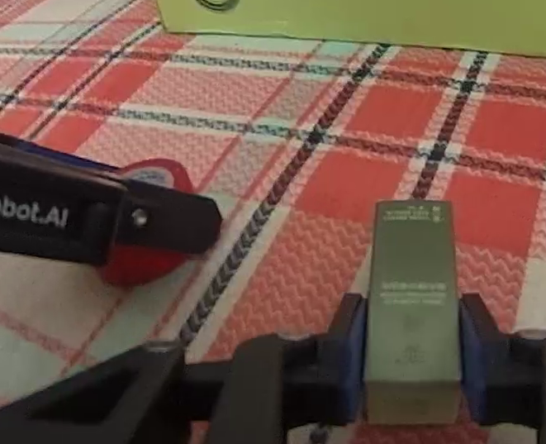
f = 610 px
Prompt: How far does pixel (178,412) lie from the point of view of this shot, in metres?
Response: The depth is 0.090 metres.

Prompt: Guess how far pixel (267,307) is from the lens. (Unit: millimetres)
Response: The depth is 185 millimetres.

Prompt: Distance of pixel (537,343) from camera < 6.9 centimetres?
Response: Nope.

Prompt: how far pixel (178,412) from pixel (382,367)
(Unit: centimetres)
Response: Looks like 4.5 centimetres.

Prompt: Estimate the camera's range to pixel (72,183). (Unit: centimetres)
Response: Its depth is about 12.5 centimetres.

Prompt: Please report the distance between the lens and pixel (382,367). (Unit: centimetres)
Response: About 11.7 centimetres.

